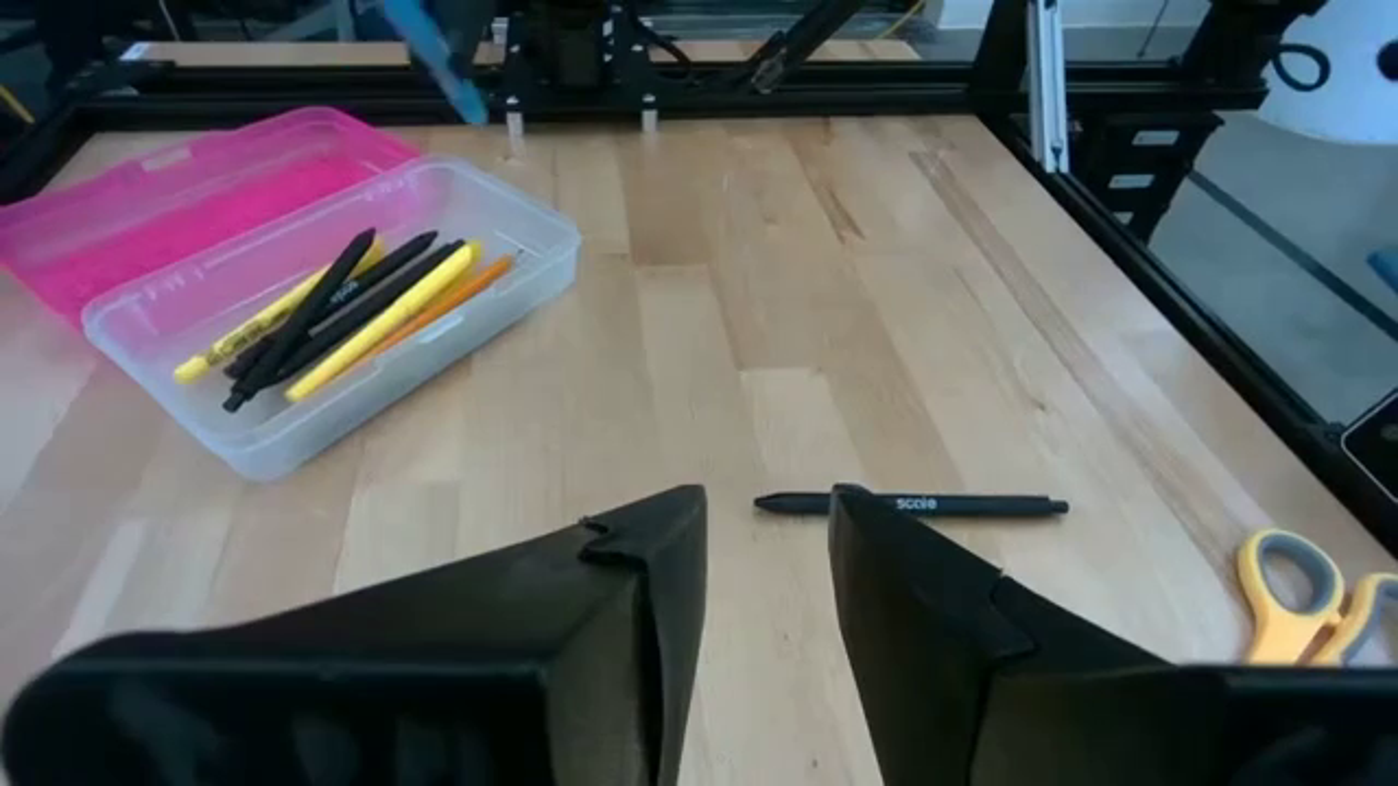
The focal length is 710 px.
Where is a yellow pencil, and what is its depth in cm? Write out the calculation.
Position in the image: (416, 298)
Endpoints: (290, 400), (477, 249)
Size in pixels = sqrt((477 - 290)**2 + (400 - 249)**2) = 240 px
Physical size ~ 13.5 cm
Distance = focal length * physical size / size in pixels = 710 * 13.5 / 240 = 39.9 cm
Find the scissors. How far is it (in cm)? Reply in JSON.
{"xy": [1289, 625], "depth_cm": 28.8}
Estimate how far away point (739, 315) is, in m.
0.42
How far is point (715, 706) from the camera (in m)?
0.26
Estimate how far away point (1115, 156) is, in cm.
67.6
